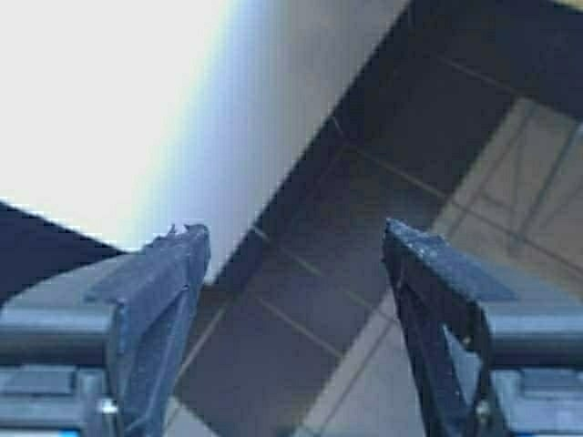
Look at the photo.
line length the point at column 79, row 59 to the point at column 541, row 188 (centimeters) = 97
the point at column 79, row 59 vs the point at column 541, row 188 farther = point at column 541, row 188
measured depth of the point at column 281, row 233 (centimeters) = 133
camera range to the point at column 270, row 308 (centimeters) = 130
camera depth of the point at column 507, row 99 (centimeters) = 129
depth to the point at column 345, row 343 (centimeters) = 125
